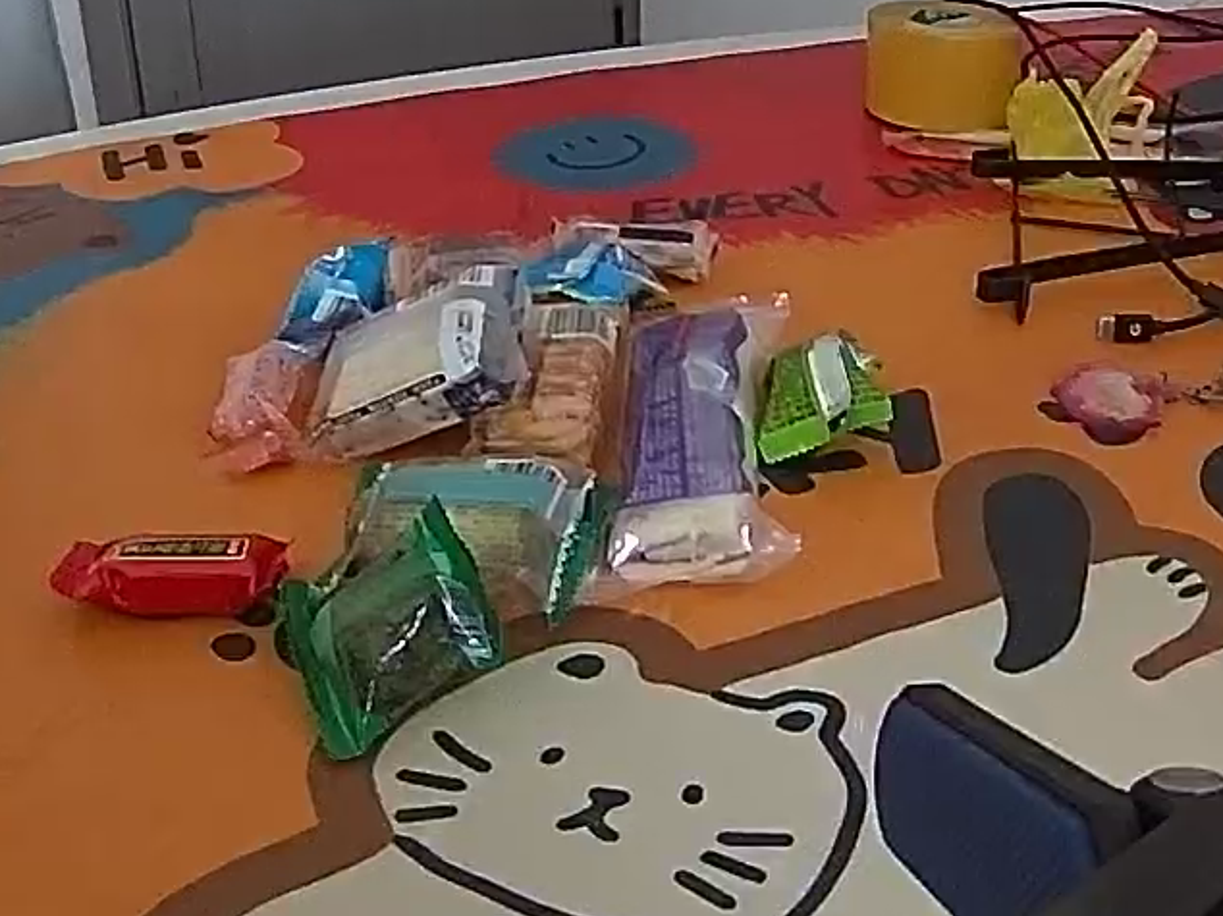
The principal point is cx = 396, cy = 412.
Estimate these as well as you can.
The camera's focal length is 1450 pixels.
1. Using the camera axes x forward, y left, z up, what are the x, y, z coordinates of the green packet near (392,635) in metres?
0.358, 0.004, -0.073
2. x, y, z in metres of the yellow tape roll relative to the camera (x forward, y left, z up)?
0.647, -0.253, 0.136
